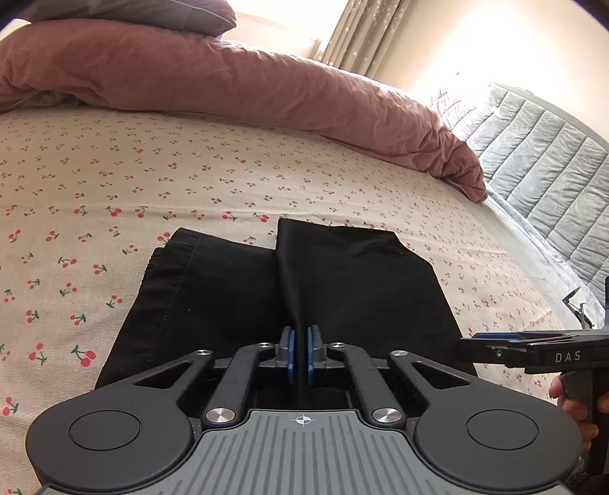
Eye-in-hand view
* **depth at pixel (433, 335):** 22.9 centimeters.
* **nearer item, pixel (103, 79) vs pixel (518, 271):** Pixel (103, 79).
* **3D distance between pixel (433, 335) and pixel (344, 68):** 250.7 centimeters.
